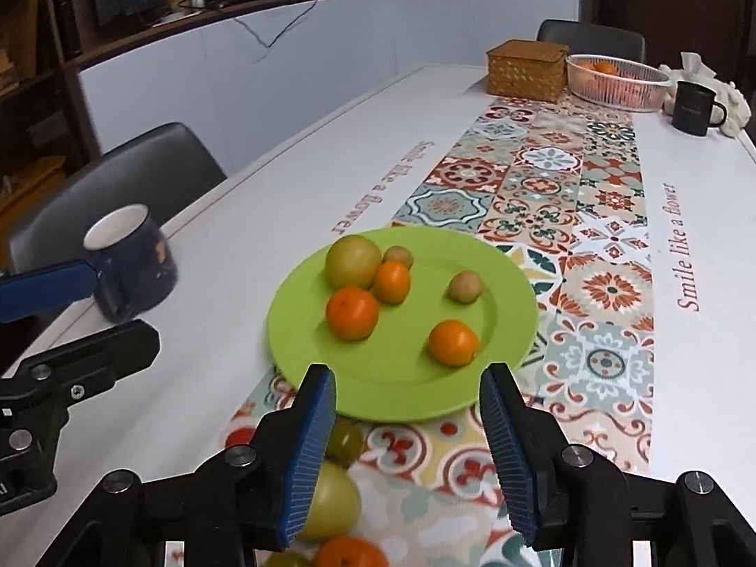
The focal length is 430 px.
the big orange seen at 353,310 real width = 3.9 cm
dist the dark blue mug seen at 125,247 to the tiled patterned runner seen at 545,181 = 49.3 cm
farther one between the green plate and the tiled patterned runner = the tiled patterned runner
